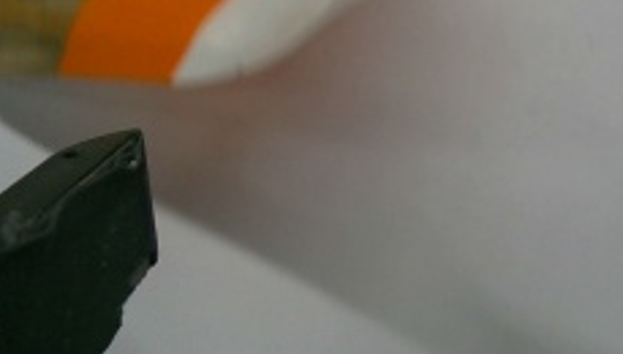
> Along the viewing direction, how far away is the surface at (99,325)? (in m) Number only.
0.081
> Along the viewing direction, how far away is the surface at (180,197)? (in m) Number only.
0.167
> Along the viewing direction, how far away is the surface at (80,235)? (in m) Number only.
0.077
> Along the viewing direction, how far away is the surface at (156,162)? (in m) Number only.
0.173
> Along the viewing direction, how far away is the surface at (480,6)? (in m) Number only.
0.184
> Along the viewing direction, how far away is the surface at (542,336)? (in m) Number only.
0.140
